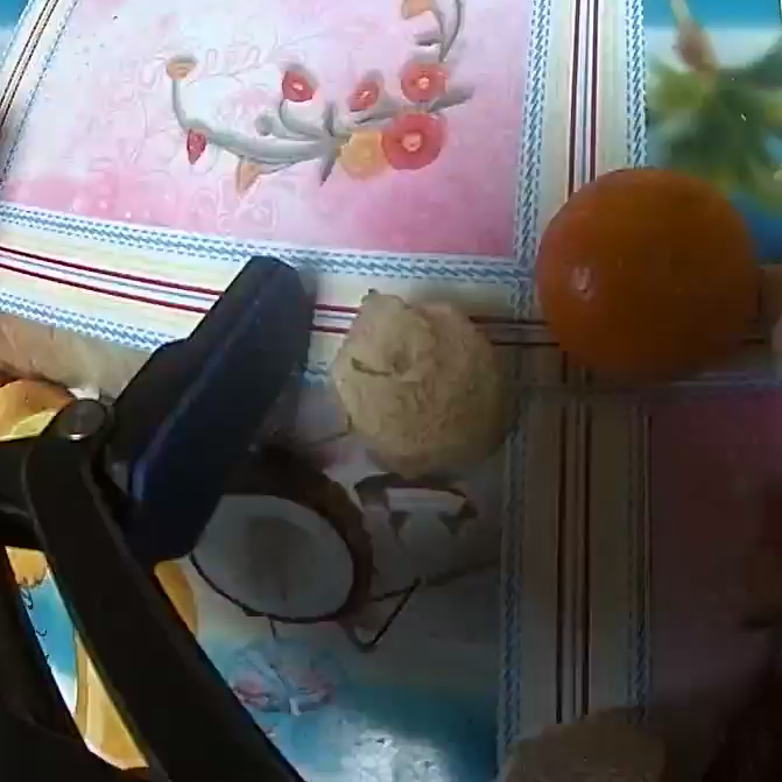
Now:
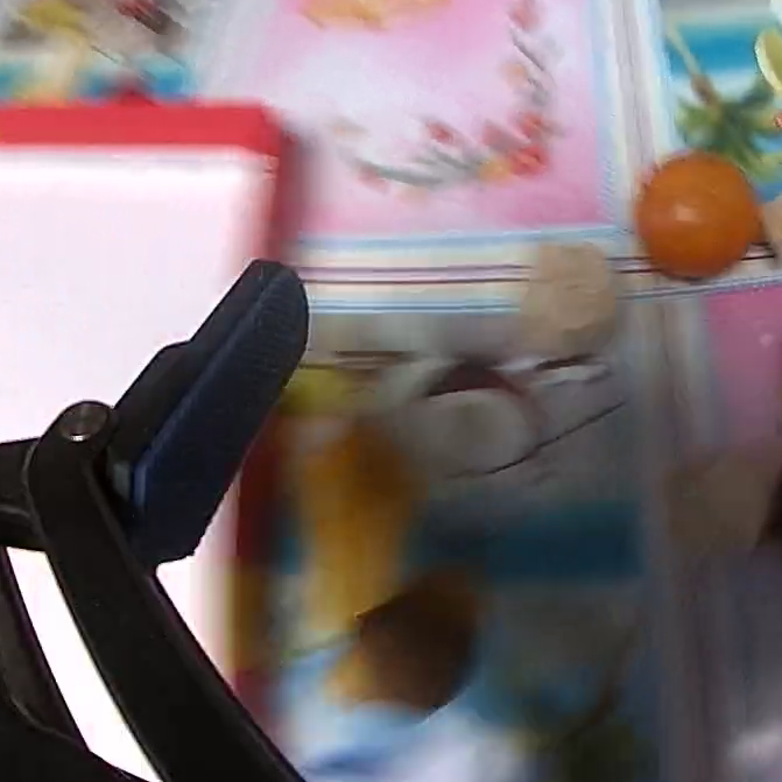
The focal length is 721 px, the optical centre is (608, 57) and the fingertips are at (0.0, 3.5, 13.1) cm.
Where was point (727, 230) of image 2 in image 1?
[678, 311]
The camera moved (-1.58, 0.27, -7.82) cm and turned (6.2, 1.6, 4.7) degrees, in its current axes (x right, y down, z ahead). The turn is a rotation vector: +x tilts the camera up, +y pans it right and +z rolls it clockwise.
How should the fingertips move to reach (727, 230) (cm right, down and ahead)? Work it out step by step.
Same point in image 1: (678, 311)
Lens distortion: small
With the camera's turn undone = (678, 311) rotated by (-6.2, -1.6, -4.7) degrees = (685, 395)
Shift in y = 395 - 230 = 165 px
Pixels from centre = 395 - 57 = 338 px
Depth = (focal length * move down - pixels from centre * move ahead) / shift = (721 * 0.27 - 338 * (-7.82)) / 165 = (194.67 - (-2643.16)) / 165 = 2837.83 / 165 = 17.2 cm
Right of the camera ≈ 2.9 cm
Down from the camera ≈ 4.3 cm
Offset = (right, down, depth) - fingertips = (2.9, 4.3, 17.2) - (0.0, 3.5, 13.1) = (2.9, 0.8, 4.1) cm
Between the fingers? no
